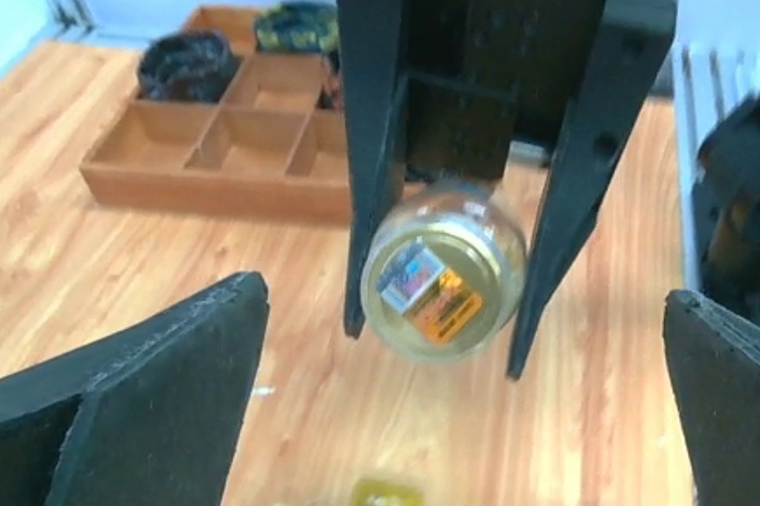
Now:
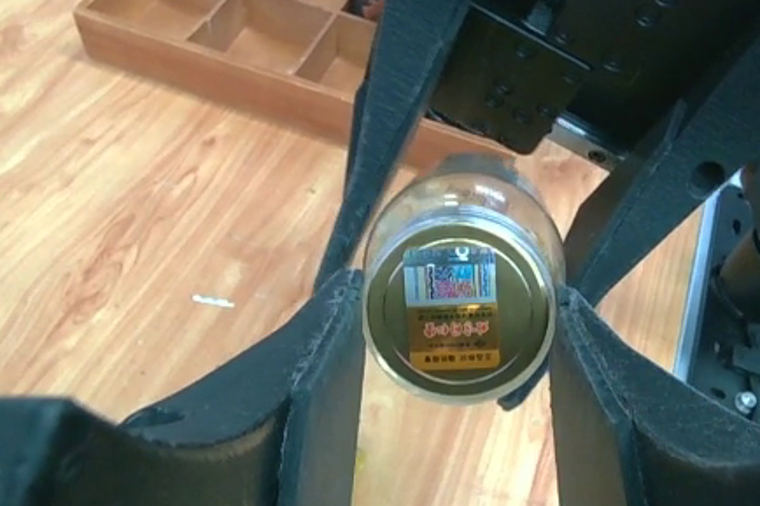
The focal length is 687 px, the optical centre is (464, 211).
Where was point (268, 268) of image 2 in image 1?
[299, 350]
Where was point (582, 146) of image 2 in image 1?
[532, 163]
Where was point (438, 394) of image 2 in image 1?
[445, 353]
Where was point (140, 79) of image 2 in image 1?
[149, 213]
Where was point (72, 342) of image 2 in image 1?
hidden
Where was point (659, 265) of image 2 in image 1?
[651, 265]
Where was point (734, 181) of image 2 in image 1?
[702, 174]
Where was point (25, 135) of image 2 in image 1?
[57, 285]
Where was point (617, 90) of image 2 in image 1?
[538, 102]
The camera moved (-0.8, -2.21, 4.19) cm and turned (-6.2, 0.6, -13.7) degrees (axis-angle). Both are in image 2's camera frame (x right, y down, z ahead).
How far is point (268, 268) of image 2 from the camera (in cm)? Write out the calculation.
Match in image 1: (299, 350)
Lens distortion: small
Corrected for the turn = (299, 350) rotated by (6.2, -0.6, 13.7) degrees = (274, 232)
Disparity in y = 232 − 268 = -36 px
Pixels from centre = 232 − 211 = 21 px
Depth = (focal length × move down − pixels from centre × move ahead) / disparity = (687 × (-2.21) − 21 × 4.19) / (-36) = (-1518.27 − 87.99) / (-36) = -1606.26 / (-36) = 44.6 cm
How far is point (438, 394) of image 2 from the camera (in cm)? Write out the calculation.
Match in image 1: (445, 353)
Lens distortion: small
Corrected for the turn = (445, 353) rotated by (6.2, -0.6, 13.7) degrees = (414, 268)
Disparity in y = 268 − 394 = -126 px
Pixels from centre = 268 − 211 = 57 px
Depth = (focal length × move down − pixels from centre × move ahead) / disparity = (687 × (-2.21) − 57 × 4.19) / (-126) = (-1518.27 − 238.83) / (-126) = -1757.1 / (-126) = 13.9 cm
